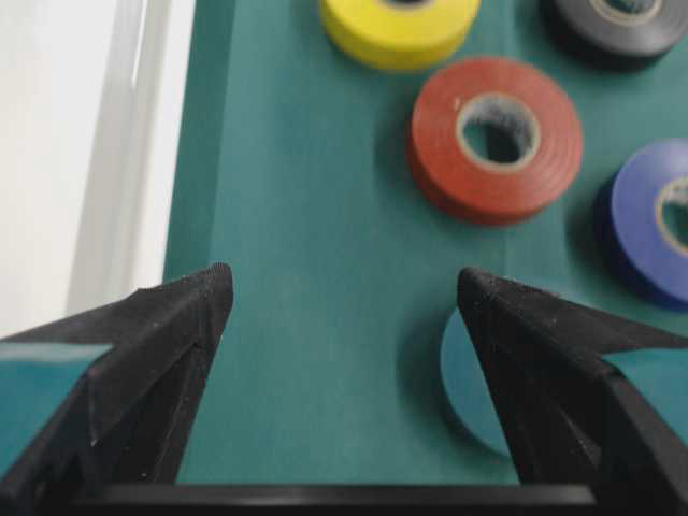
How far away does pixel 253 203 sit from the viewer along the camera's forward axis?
28.1 centimetres

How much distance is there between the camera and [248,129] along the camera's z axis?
11.52 inches

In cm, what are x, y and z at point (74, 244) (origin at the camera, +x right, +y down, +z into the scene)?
(-10.0, -0.4, 26.6)

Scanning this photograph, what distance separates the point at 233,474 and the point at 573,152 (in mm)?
187

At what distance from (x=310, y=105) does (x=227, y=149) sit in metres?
0.04

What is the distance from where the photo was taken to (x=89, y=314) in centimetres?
12.1

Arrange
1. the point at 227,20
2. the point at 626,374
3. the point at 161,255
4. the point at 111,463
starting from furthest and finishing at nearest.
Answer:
1. the point at 227,20
2. the point at 161,255
3. the point at 111,463
4. the point at 626,374

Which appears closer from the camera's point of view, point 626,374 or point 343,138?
point 626,374

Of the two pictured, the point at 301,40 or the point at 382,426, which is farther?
the point at 301,40

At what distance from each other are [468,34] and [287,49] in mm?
86

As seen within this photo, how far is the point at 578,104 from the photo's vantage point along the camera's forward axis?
1.034 feet

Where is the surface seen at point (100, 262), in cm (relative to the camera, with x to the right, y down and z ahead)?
(-9.0, 0.3, 26.5)

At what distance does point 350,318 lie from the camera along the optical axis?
27.0 centimetres

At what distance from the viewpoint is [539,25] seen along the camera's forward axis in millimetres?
329

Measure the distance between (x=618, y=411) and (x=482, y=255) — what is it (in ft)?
0.64

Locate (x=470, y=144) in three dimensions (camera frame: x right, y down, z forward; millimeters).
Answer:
(61, -48, 302)

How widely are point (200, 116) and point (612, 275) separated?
18.7 cm

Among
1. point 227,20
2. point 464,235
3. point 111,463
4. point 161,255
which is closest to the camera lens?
point 111,463

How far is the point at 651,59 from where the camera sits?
12.33 inches

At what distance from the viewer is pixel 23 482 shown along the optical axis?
87 mm

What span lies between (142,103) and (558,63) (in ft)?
0.63

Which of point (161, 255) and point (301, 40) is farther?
point (301, 40)

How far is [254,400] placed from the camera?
25.5 centimetres
